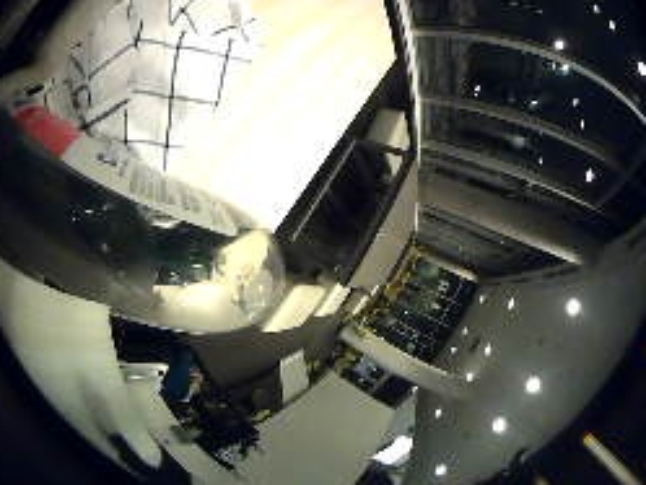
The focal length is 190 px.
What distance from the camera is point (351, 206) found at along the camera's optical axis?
200.9cm

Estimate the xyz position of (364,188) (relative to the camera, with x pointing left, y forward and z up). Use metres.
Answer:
(-0.450, 2.025, 0.562)

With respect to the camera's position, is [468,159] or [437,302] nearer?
[468,159]

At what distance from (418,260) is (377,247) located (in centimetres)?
464.3

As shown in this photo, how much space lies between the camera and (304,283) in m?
1.621

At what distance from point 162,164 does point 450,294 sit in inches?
235.44

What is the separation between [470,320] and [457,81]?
213.45 inches

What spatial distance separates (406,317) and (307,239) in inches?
186.45

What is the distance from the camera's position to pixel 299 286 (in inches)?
61.73

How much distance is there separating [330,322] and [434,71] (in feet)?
15.704

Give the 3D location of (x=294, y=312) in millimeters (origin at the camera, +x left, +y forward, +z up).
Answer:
(242, 1773, -626)

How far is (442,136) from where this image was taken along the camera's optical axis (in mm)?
2810

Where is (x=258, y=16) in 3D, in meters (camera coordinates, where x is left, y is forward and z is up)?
(0.098, 0.143, 0.304)

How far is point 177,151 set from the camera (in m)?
0.193

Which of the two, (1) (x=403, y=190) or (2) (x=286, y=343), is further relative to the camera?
(2) (x=286, y=343)

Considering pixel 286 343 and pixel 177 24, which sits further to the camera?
pixel 286 343

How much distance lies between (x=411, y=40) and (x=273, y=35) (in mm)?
1812

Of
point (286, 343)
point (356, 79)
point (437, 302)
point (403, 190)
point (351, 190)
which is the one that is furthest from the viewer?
point (437, 302)

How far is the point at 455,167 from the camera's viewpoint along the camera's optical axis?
2.990 metres

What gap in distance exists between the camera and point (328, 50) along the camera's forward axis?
0.259 metres

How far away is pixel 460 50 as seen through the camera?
1.242 meters

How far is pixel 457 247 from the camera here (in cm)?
454.4

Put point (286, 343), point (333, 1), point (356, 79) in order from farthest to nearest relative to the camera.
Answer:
point (286, 343) → point (356, 79) → point (333, 1)
